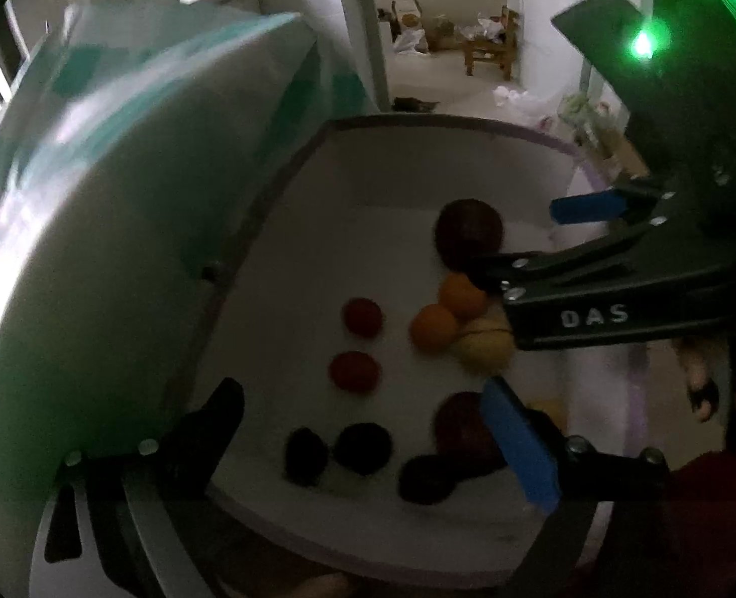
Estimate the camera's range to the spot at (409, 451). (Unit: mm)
208 mm
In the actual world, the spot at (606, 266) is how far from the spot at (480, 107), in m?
1.60 m
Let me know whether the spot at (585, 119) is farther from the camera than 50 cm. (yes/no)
yes
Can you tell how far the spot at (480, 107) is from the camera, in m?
1.26 m
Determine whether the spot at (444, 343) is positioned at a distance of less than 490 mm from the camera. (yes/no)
yes
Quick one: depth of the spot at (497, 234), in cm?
24 cm
